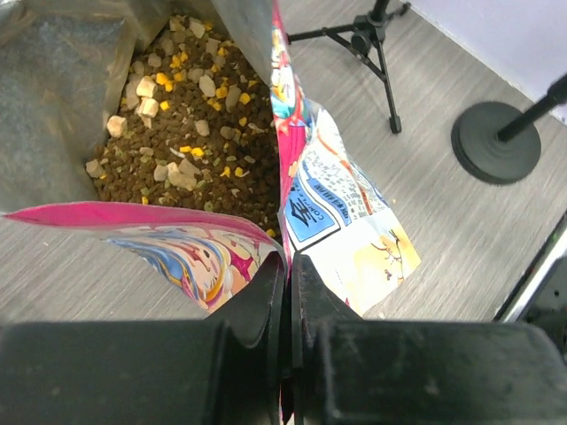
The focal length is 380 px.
1. How far off is the point at (444, 41) from the point at (413, 298) (inches)? Leave out the unit.
13.8
2. Can you tell how far the point at (451, 167) is from the camera (inches)? Leave out the unit.
18.2
3. How much distance separates the camera from the point at (50, 290) (inches)? Leave out the unit.
15.6
4. Figure out whether the point at (482, 308) or the point at (444, 41) is nearer the camera.
point at (482, 308)
5. How far apart, point to point, are the point at (524, 219) and the point at (482, 308) (inches)? Leave out the unit.
4.9
6. How far does the point at (507, 17) lie from the point of view of this shot (inches)? Leave out the unit.
18.5
